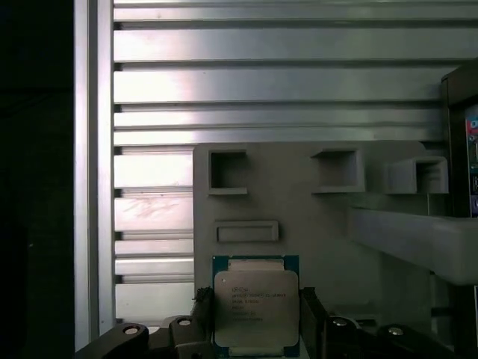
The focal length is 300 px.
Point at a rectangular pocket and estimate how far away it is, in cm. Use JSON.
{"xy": [246, 230], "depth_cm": 25.8}
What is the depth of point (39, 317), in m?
1.067
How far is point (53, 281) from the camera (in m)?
1.072
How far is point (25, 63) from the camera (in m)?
1.075
